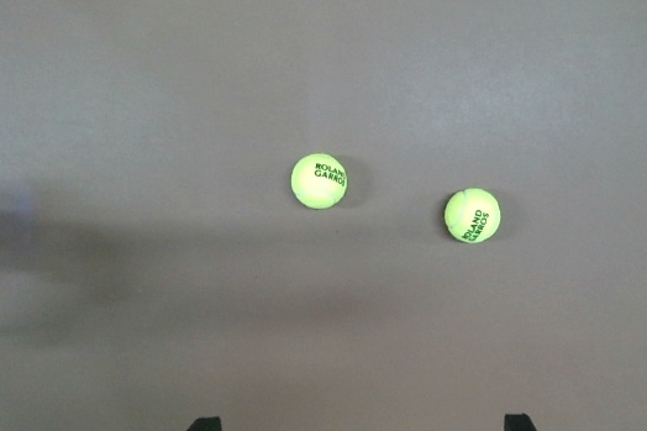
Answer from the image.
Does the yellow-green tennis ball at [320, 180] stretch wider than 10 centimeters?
Nope.
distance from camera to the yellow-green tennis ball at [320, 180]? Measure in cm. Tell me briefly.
Looks like 56.9 centimeters.
